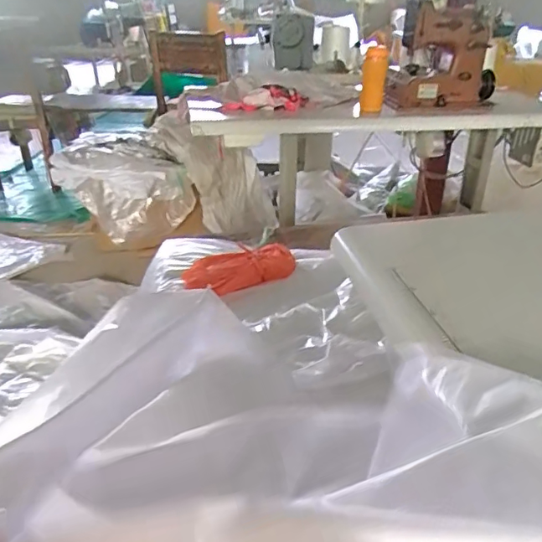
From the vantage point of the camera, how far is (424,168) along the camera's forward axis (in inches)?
76.85

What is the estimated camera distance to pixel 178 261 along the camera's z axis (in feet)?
3.905

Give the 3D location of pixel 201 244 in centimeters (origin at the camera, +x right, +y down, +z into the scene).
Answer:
(-16.8, -6.5, 122.6)

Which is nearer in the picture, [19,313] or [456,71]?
[456,71]

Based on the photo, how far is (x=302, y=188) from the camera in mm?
2106

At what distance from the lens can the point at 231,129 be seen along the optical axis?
134.7 cm

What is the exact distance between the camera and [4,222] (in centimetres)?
240.1

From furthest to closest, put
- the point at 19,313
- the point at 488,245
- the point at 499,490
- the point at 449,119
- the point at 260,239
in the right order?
1. the point at 19,313
2. the point at 449,119
3. the point at 260,239
4. the point at 488,245
5. the point at 499,490

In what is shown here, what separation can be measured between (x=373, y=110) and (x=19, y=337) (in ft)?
4.101

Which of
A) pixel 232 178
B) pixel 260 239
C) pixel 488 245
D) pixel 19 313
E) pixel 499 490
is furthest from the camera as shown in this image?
pixel 232 178

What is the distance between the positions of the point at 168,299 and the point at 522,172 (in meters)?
1.654

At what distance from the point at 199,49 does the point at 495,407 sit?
8.103ft

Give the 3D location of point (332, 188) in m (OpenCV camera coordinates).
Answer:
(0.268, -0.358, 2.164)

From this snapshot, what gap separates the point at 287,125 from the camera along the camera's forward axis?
53.48 inches

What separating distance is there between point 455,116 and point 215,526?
4.788ft

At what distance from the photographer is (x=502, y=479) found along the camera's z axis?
1.196ft

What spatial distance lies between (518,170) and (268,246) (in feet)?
4.358

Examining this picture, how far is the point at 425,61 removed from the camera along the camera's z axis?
1520mm

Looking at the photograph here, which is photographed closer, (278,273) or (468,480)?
(468,480)

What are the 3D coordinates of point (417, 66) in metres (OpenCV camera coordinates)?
(0.445, -0.621, 1.509)

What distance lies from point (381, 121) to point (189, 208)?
0.853 metres

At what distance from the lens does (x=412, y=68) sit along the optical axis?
4.956 feet
